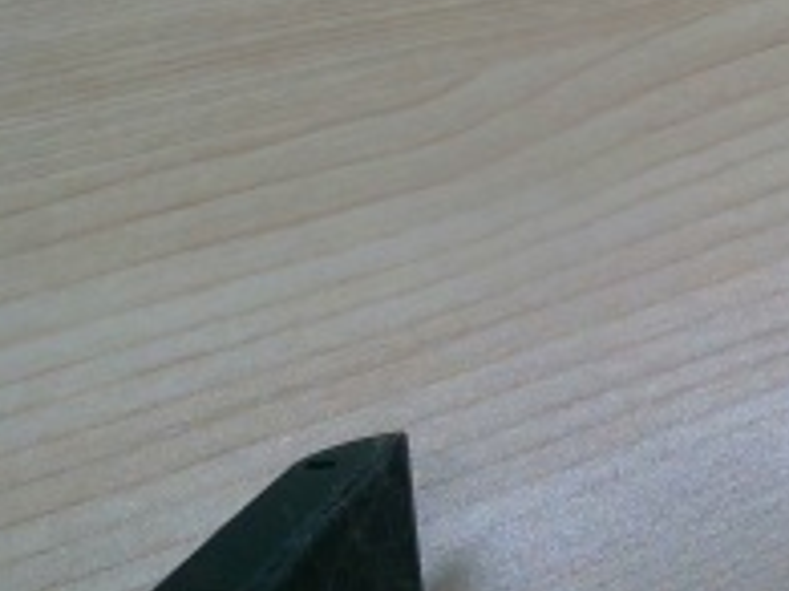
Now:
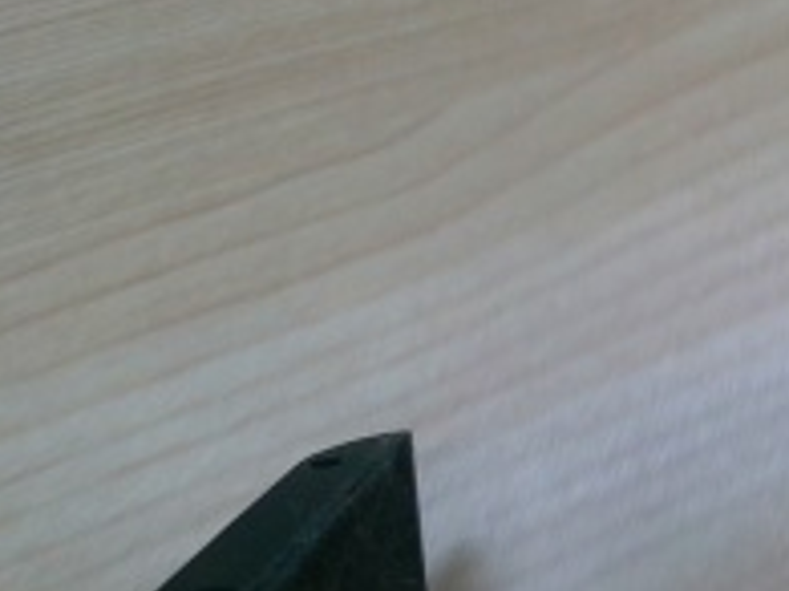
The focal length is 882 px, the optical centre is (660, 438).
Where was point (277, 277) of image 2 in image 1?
[305, 213]
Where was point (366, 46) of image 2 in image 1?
[409, 17]
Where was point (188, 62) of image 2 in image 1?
[243, 23]
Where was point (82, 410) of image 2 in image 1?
[113, 319]
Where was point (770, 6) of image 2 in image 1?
out of view
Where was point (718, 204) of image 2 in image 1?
[725, 172]
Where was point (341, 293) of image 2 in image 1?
[363, 230]
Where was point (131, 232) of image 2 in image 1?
[175, 166]
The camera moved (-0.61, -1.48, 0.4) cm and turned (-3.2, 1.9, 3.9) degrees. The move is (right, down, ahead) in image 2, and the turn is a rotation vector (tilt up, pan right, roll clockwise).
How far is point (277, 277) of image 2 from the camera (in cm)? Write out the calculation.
In image 1: (305, 213)
Lens distortion: small
Without the rotation = (305, 213) rotated by (3.2, -1.9, -3.9) degrees = (248, 183)
Parallax in y = 183 − 277 = -94 px
Pixels from centre = 183 − 438 = -255 px
Depth = (focal length × move down − pixels from centre × move ahead) / parallax = (882 × (-1.48) − (-255) × 0.4) / (-94) = (-1305.36 − (-102)) / (-94) = -1203.36 / (-94) = 12.8 cm
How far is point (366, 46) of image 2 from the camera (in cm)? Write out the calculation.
In image 1: (409, 17)
Lens distortion: small
Without the rotation = (409, 17) rotated by (3.2, -1.9, -3.9) degrees = (338, -30)
Parallax in y = -30 − 46 = -76 px
Pixels from centre = -30 − 438 = -468 px
Depth = (focal length × move down − pixels from centre × move ahead) / parallax = (882 × (-1.48) − (-468) × 0.4) / (-76) = (-1305.36 − (-187.2)) / (-76) = -1118.16 / (-76) = 14.7 cm
